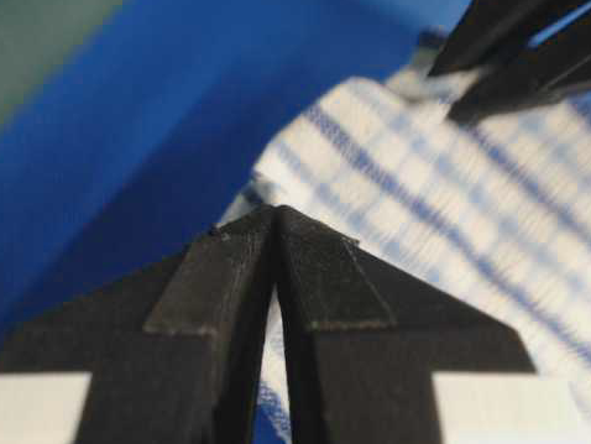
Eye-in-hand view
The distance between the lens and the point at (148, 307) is 100 mm.
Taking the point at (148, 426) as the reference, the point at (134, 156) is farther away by 169 mm.
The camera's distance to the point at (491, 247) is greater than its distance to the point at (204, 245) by 94 mm.
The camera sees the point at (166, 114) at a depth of 248 mm.
